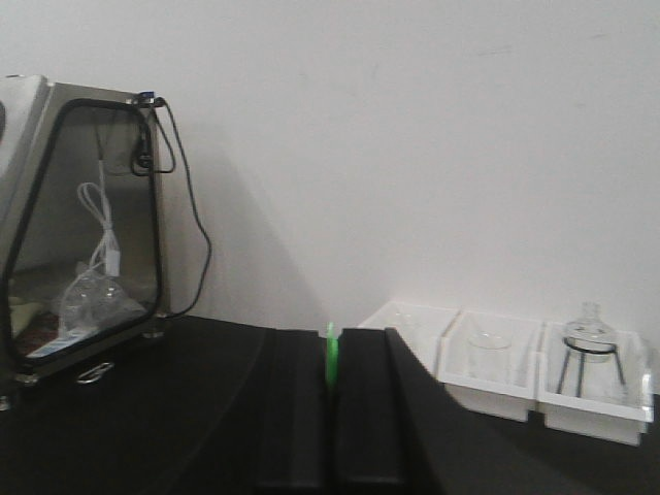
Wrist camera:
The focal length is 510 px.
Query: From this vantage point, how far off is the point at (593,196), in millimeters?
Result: 933 millimeters or so.
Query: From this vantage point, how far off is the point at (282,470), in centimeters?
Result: 7.6 centimeters or so.
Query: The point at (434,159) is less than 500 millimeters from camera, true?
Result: No
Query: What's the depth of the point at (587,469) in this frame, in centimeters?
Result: 71.2 centimeters from the camera.
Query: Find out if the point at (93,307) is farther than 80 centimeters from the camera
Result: Yes
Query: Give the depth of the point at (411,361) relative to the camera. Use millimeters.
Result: I'd say 102 millimeters.
